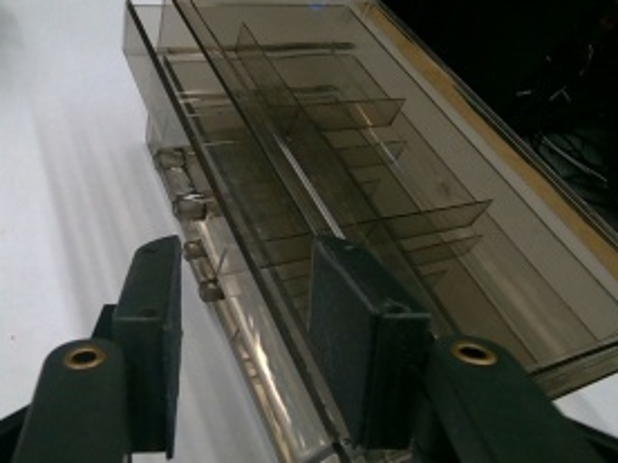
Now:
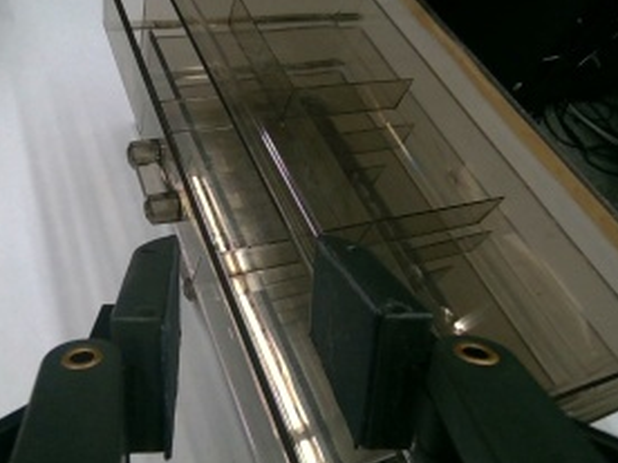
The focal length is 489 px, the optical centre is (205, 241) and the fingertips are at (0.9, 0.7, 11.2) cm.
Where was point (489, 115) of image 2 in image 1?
[474, 133]
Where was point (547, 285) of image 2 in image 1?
[536, 285]
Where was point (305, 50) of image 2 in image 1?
[306, 75]
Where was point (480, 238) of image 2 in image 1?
[471, 242]
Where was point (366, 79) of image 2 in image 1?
[361, 98]
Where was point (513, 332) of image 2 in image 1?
[506, 327]
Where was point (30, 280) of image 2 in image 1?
[51, 286]
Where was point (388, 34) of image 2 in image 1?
[380, 60]
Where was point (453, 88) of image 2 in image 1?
[444, 105]
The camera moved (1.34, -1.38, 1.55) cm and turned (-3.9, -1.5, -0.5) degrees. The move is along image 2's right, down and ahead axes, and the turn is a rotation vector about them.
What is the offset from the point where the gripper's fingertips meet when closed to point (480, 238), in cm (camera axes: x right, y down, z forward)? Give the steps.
Match in image 1: (471, 242)
Lens distortion: small
Without the rotation = (471, 242) rotated by (3.9, 1.5, 0.5) degrees = (489, 211)
Shift in y = 211 - 238 = -27 px
Pixels from centre = 211 - 241 = -30 px
Depth = (focal length * move down - pixels from centre * move ahead) / shift = (489 * (-1.38) - (-30) * 1.55) / (-27) = (-674.82 - (-46.5)) / (-27) = -628.32 / (-27) = 23.3 cm
Right of the camera = (x - centre x) * depth / focal length = (480 - 205) * 23.3 / 489 = 13.1 cm
Down from the camera = (y - centre y) * depth / focal length = (238 - 241) * 23.3 / 489 = -0.1 cm
Offset = (right, down, depth) - fingertips = (13.1, -0.1, 23.3) - (0.9, 0.7, 11.2) = (12.2, -0.8, 12.1) cm
Is that point where the fingertips would close? no
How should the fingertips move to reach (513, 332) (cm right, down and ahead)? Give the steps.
Match in image 1: (506, 327)
Lens distortion: small
Without the rotation = (506, 327) rotated by (3.9, 1.5, 0.5) degrees = (520, 297)
Shift in y = 297 - 332 = -35 px
Pixels from centre = 297 - 241 = 56 px
Depth = (focal length * move down - pixels from centre * move ahead) / shift = (489 * (-1.38) - 56 * 1.55) / (-35) = (-674.82 - 86.8) / (-35) = -761.62 / (-35) = 21.8 cm
Right of the camera ≈ 13.9 cm
Down from the camera ≈ 4.1 cm
Offset = (right, down, depth) - fingertips = (13.9, 4.1, 21.8) - (0.9, 0.7, 11.2) = (13.0, 3.4, 10.6) cm
Is that point where the fingertips would close? no
